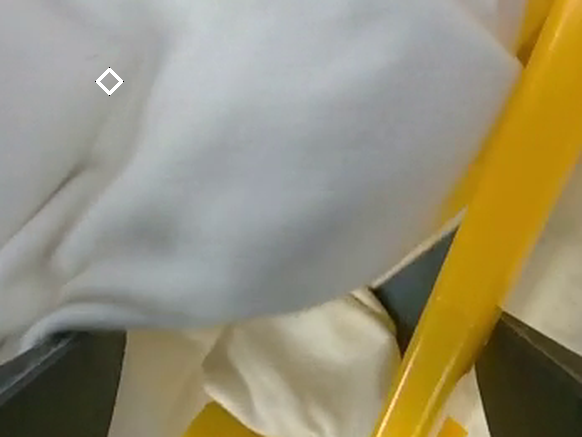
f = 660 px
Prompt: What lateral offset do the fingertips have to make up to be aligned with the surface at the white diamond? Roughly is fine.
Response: 32 mm to the left, more or less.

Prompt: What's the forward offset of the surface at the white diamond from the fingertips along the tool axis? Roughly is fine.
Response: About 12 mm, forward only.

